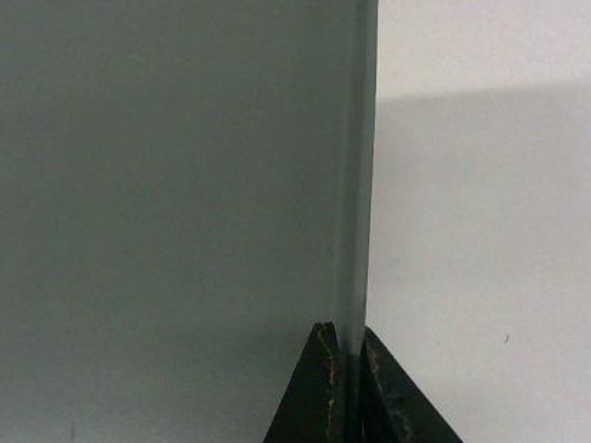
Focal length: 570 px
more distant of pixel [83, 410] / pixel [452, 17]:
pixel [452, 17]
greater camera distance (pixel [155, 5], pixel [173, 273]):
pixel [155, 5]
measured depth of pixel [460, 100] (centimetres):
32
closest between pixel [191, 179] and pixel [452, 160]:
pixel [191, 179]
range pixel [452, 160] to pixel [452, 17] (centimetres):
12
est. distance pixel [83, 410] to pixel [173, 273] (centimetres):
3
